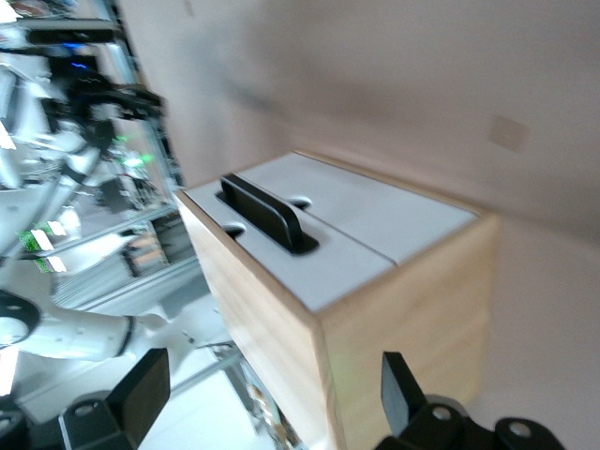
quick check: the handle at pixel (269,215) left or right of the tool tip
Left.
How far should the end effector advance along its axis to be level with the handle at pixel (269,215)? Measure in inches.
6.7 in.
